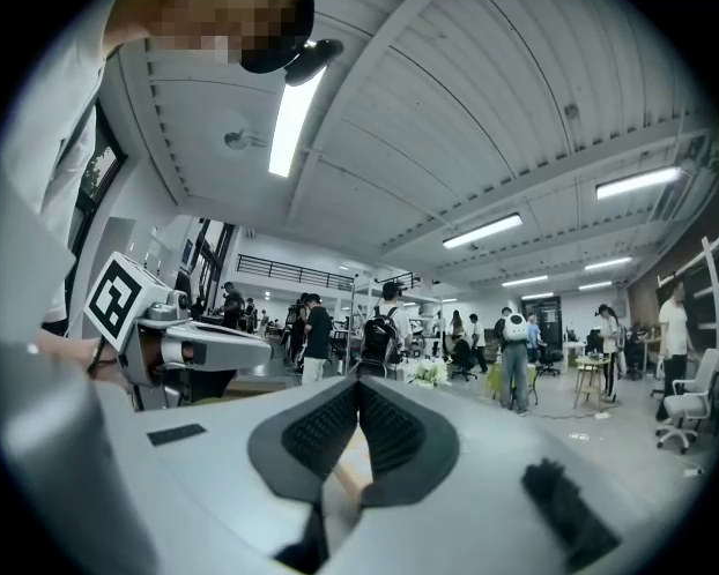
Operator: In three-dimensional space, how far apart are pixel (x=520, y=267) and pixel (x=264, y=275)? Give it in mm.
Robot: Close to 7718 millimetres.
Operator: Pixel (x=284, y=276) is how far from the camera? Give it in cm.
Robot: Estimated at 547.8 centimetres.
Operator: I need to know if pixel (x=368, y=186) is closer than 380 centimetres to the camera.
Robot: yes
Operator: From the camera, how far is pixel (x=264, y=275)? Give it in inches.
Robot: It's about 216.1 inches away.
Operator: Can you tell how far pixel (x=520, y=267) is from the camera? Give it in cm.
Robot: 353.9 centimetres or so.
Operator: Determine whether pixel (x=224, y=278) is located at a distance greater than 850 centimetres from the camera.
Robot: no
